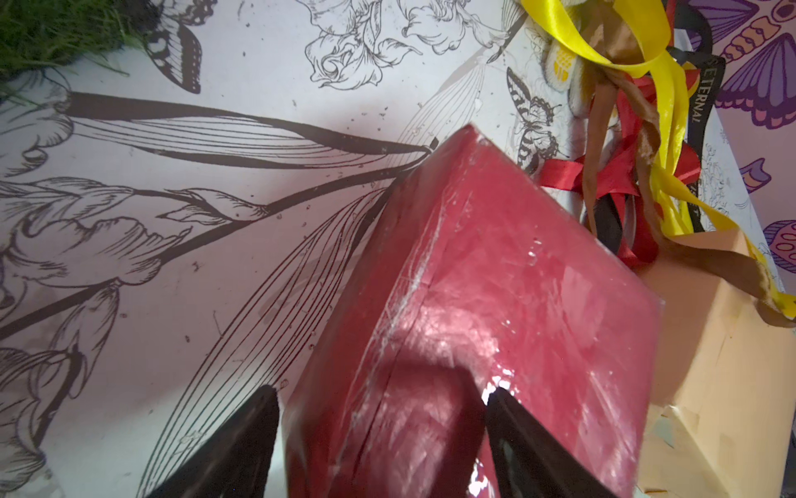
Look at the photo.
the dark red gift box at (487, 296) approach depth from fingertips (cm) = 1.8
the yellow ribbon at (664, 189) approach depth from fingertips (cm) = 20.1
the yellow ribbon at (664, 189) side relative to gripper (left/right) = right
